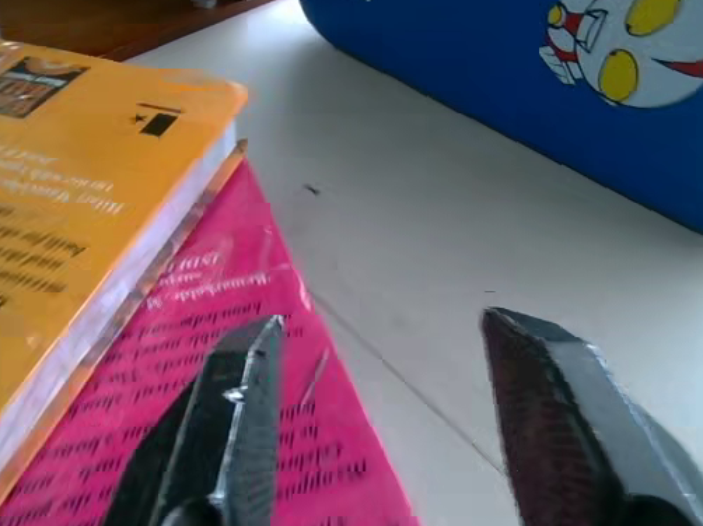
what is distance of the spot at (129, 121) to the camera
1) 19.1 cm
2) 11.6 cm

1)

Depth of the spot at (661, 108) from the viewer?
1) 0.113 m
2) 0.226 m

2)

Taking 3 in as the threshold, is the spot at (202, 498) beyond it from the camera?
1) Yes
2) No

2)

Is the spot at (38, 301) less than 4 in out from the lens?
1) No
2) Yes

1)

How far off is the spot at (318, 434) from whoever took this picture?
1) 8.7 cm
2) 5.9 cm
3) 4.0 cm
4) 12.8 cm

4)

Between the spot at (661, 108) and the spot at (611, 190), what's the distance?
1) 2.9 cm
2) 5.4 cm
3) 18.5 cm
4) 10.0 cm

2)

